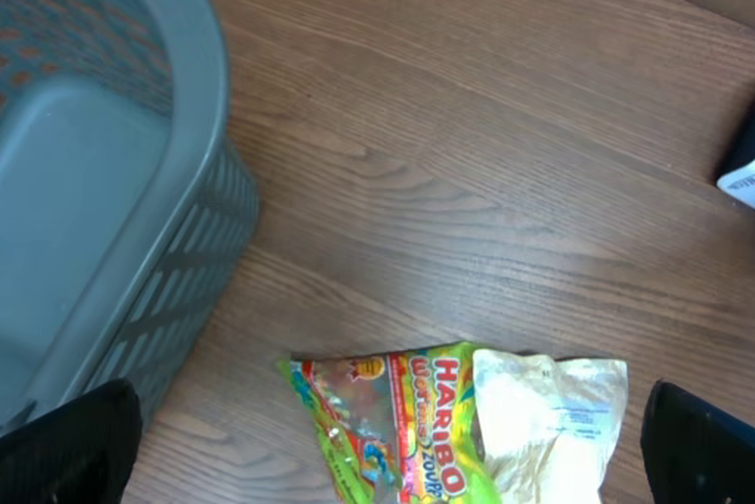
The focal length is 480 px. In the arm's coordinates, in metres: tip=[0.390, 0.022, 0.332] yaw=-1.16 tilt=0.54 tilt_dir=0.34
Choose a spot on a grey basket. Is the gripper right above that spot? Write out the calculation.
Grey basket: at (83, 192)
Where the gripper would land: (369, 307)
Error right in the image ≈ -0.262 m
Error up in the image ≈ 0.099 m
Image right, in the arm's axes = (cos(yaw), sin(yaw)) = (cos(-1.16), sin(-1.16)) = (0.399, -0.917)
Image up, in the arm's axes = (-sin(yaw), cos(yaw)) = (0.917, 0.399)
Move = error right × image right + error up × image up = -0.262 × (0.399, -0.917) + 0.099 × (0.917, 0.399) = (-0.014, 0.280) m
Goal = tip + move = (0.390, 0.022) + (-0.014, 0.280) = (0.376, 0.302) m
Length of the move = √((-0.014)² + 0.280²) = 0.280 m
Lined up (within 0.02 m)? 0.280 ≥ 0.02, so no
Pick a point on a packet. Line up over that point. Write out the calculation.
Packet: at (389, 401)
Where the gripper would land: (369, 307)
Error right in the image ≈ 0.016 m
Error up in the image ≈ -0.073 m
Image right, in the arm's axes = (cos(yaw), sin(yaw)) = (cos(-1.16), sin(-1.16)) = (0.399, -0.917)
Image up, in the arm's axes = (-sin(yaw), cos(yaw)) = (0.917, 0.399)
Move = error right × image right + error up × image up = 0.016 × (0.399, -0.917) + (-0.073) × (0.917, 0.399) = (-0.061, -0.044) m
Goal = tip + move = (0.390, 0.022) + (-0.061, -0.044) = (0.329, -0.022) m
Length of the move = √((-0.061)² + (-0.044)²) = 0.075 m
Lined up to begin with (within 0.02 m)? 0.075 ≥ 0.02, so no
